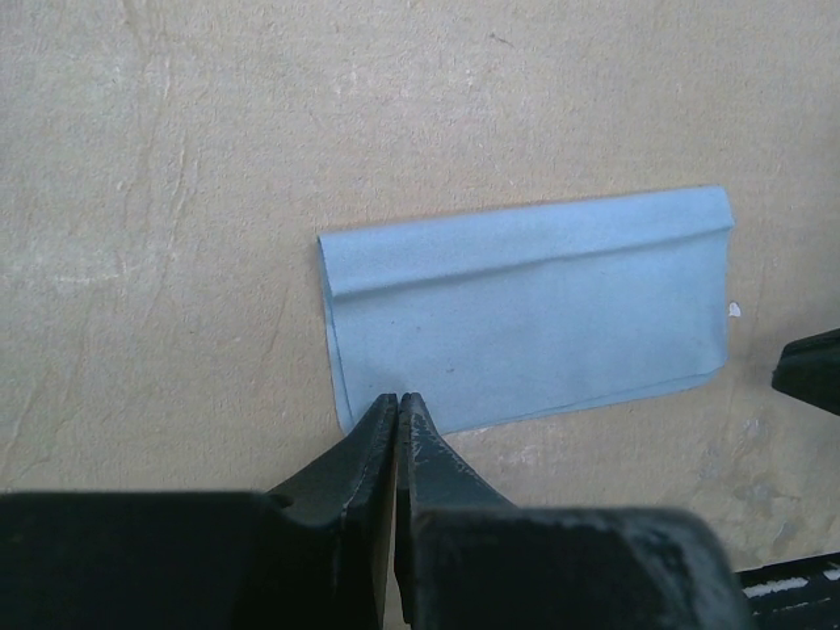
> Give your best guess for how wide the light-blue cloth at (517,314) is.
6.7 cm
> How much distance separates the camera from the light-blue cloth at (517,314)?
16.2 cm
